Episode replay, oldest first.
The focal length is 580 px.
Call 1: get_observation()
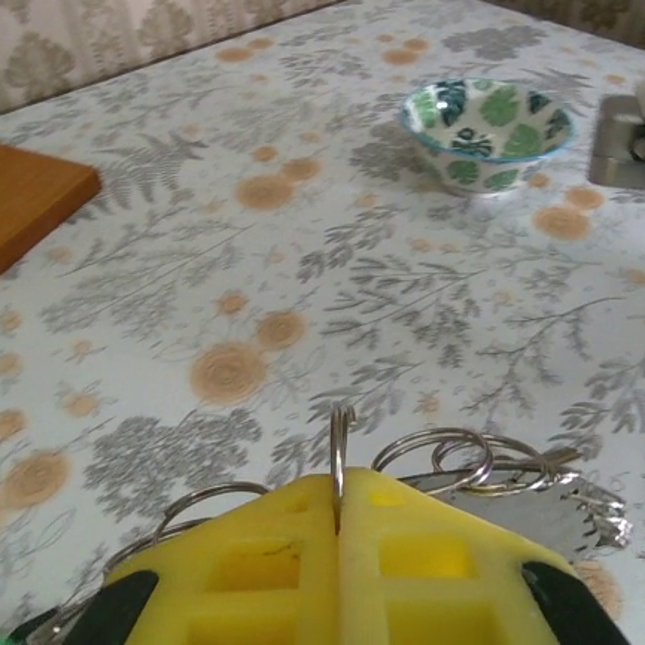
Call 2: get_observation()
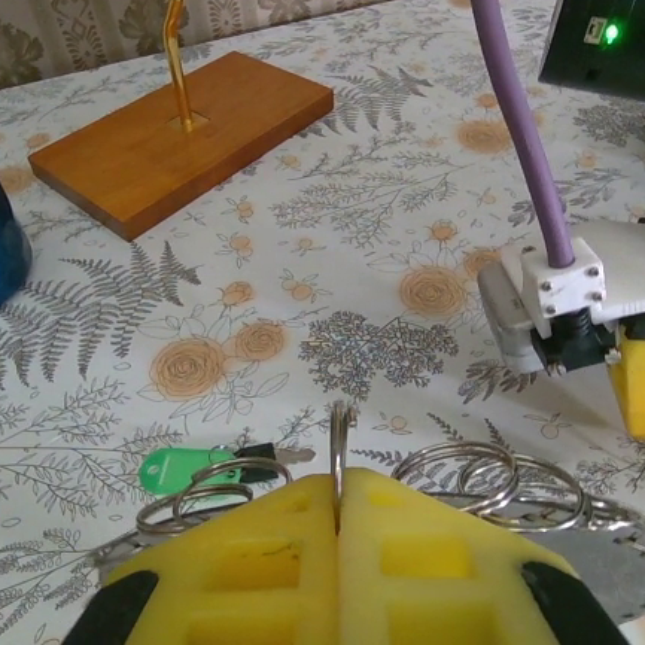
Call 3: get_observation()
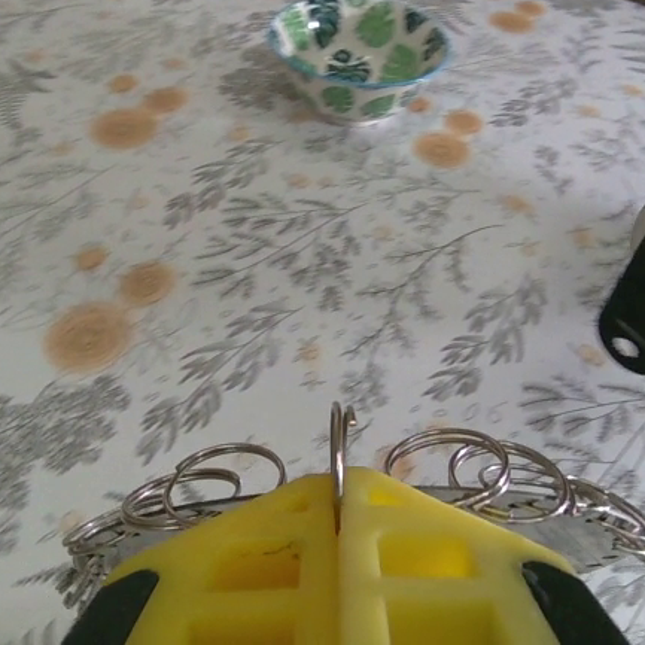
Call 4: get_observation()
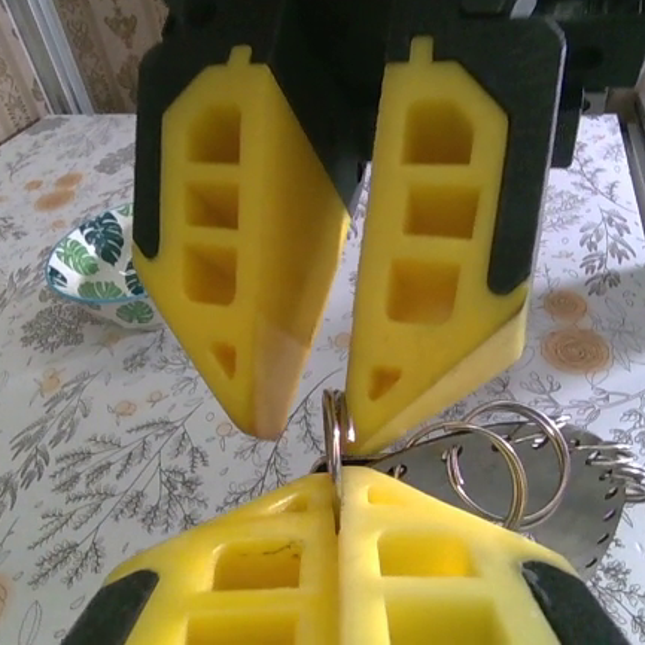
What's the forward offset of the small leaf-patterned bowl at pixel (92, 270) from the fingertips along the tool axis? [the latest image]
0.310 metres

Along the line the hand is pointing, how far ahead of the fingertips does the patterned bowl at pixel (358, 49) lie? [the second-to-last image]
0.408 metres

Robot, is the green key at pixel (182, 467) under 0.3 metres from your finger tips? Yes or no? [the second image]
yes

